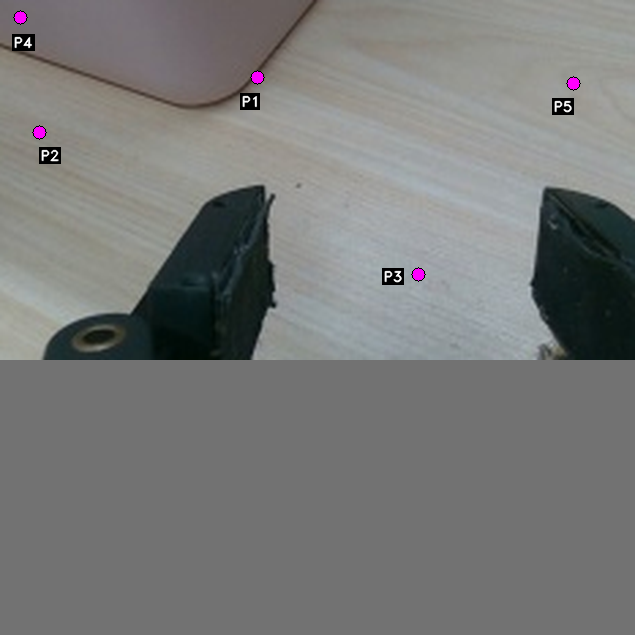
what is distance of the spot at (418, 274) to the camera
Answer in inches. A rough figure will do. 6
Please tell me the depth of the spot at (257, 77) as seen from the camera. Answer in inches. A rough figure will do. 8
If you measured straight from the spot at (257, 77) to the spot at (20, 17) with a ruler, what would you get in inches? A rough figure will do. 3
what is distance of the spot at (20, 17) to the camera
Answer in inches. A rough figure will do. 8
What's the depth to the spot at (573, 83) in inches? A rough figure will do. 8
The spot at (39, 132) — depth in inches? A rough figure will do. 8
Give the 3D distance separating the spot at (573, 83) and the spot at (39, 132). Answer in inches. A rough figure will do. 7
